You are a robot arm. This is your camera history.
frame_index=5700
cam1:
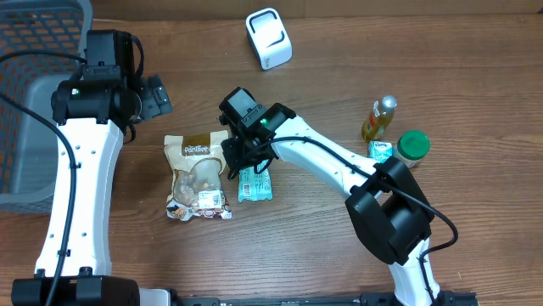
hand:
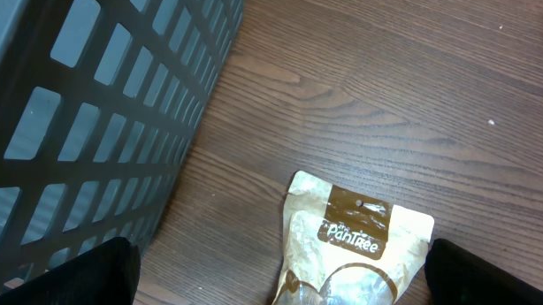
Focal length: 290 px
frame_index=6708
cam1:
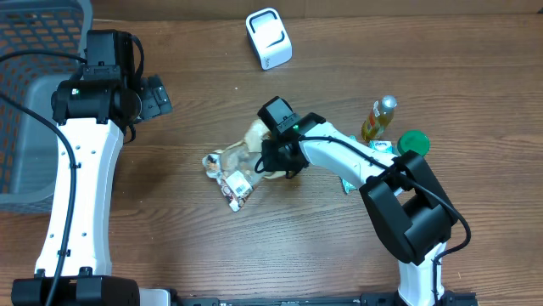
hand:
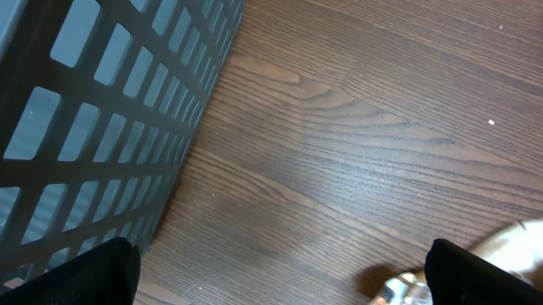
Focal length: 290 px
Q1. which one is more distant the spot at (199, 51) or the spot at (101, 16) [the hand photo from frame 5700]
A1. The spot at (199, 51), by depth.

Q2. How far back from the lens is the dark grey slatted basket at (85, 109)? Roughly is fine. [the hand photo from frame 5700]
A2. About 0.12 m from the camera.

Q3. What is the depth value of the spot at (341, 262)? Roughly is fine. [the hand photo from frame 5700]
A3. 0.30 m from the camera.

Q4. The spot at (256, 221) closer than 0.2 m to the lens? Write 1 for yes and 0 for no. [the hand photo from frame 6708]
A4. 0

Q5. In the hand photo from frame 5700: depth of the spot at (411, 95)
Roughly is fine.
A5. 0.33 m, roughly.

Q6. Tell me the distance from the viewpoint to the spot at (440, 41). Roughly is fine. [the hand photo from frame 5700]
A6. It's about 0.33 m away.

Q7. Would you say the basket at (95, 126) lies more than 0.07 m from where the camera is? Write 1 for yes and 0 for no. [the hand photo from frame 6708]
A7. 1

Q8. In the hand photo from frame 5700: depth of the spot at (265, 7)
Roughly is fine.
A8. Roughly 0.34 m.

